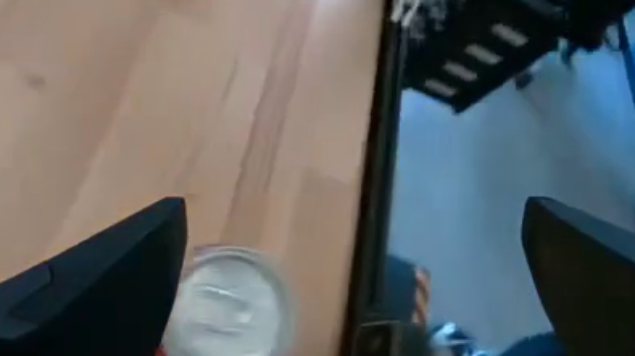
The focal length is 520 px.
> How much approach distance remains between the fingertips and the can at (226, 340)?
62 mm.
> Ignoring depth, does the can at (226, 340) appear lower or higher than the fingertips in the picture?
Lower.
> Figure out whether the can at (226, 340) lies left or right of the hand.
Left.
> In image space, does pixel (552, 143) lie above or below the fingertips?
Above.
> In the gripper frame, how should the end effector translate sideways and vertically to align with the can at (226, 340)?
39 mm left; 88 mm down.
